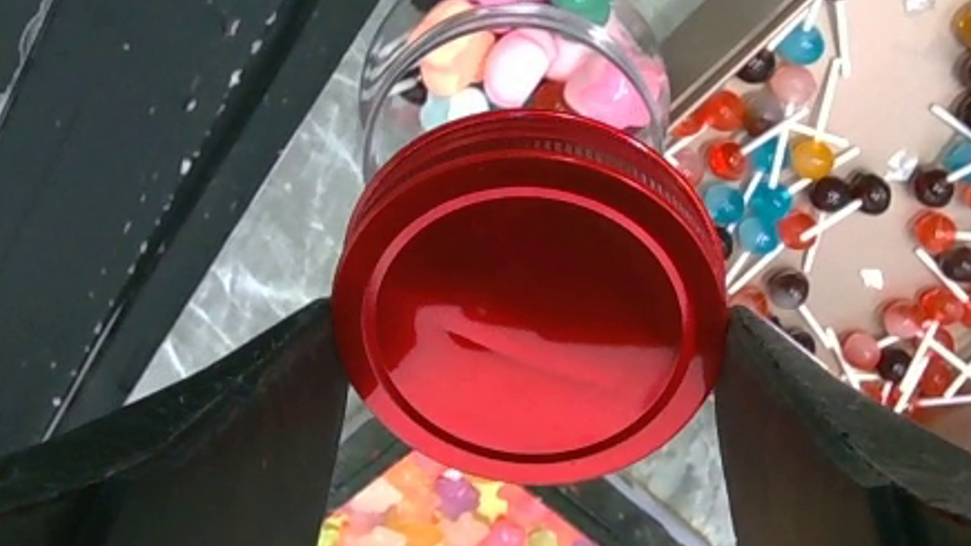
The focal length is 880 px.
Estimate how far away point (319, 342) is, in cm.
12.9
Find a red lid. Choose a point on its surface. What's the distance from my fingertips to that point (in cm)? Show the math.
Where the fingertips would meet: at (529, 324), depth ≈ 14.9 cm
Red lid: at (531, 297), depth ≈ 13.7 cm
Ahead = object depth - fingertip depth = 13.7 - 14.9 = -1.2 cm
Right of the fingertips ≈ 0.1 cm
Down from the fingertips ≈ -0.6 cm
Distance = √(ahead² + right² + down²) = √((-1.2)² + 0.1² + (-0.6)²) = 1.3 cm
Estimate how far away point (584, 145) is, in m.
0.133
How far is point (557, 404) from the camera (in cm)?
14.3
